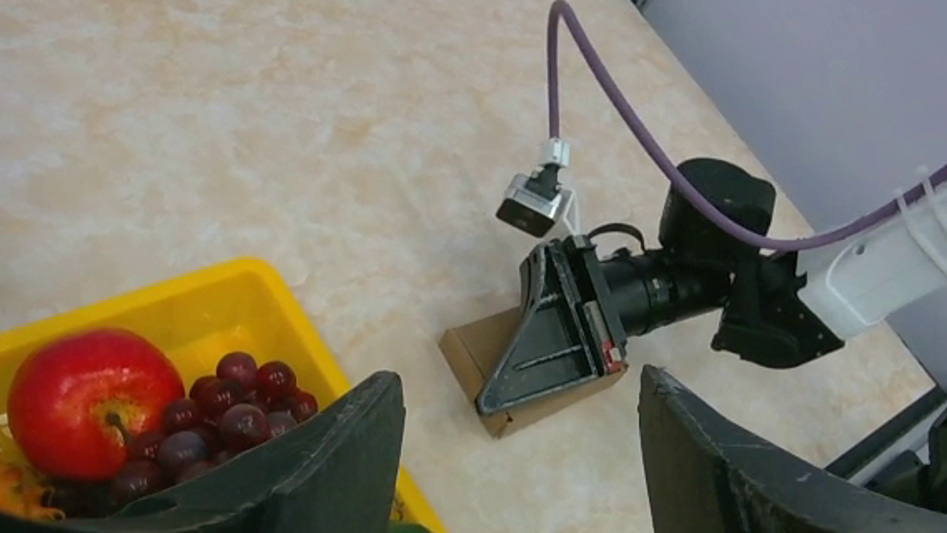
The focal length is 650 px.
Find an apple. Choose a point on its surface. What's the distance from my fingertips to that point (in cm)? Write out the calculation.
Where the fingertips would meet: pixel (518, 384), depth ≈ 14.9 cm
Apple: pixel (94, 390), depth ≈ 30.6 cm
Ahead = object depth - fingertip depth = 30.6 - 14.9 = 15.7 cm
Right of the fingertips ≈ -20.1 cm
Down from the fingertips ≈ 2.3 cm
Straight-line distance = sqrt(ahead^2 + right^2 + down^2) = sqrt(15.7^2 + (-20.1)^2 + 2.3^2) = 25.6 cm
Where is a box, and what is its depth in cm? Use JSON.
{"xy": [475, 345], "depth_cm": 47.9}
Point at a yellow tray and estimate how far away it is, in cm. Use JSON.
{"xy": [227, 307], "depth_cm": 40.9}
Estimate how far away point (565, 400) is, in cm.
50.0
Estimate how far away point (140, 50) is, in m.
0.54
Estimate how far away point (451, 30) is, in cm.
73.4
